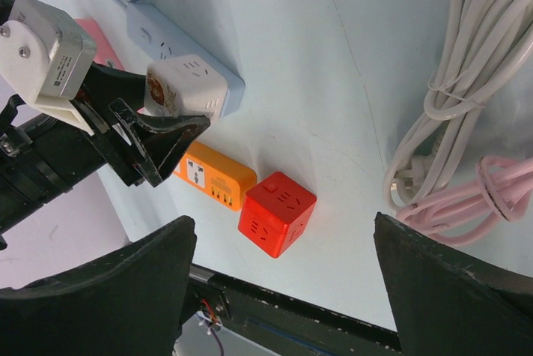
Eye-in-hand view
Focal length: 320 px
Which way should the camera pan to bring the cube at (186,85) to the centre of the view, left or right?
Left
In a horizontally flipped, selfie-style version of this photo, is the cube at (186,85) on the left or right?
Right
